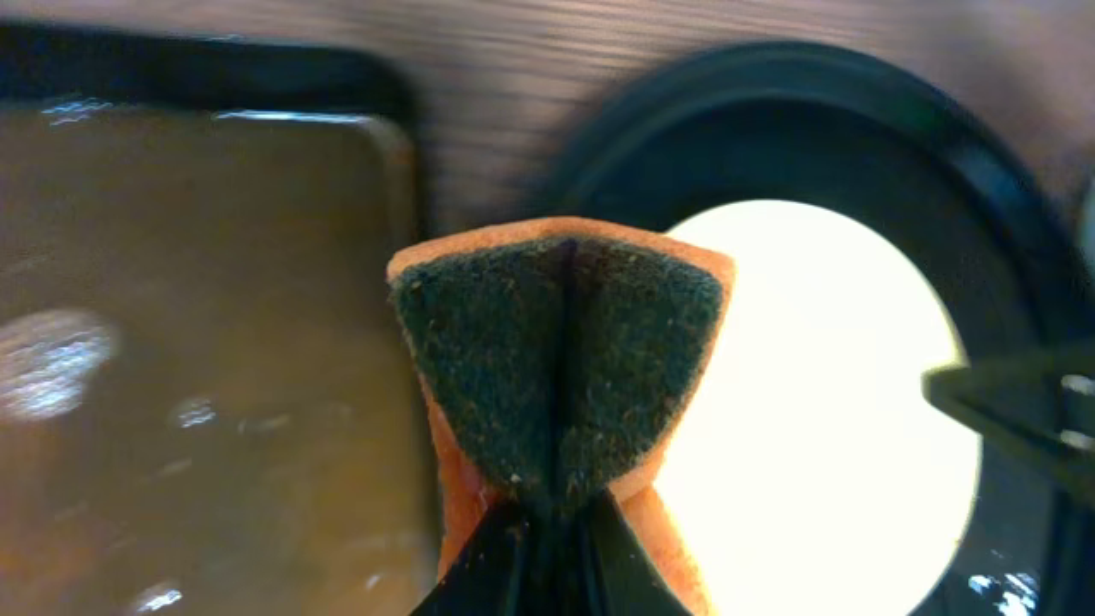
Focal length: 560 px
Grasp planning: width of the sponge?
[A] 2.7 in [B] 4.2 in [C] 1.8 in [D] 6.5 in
C
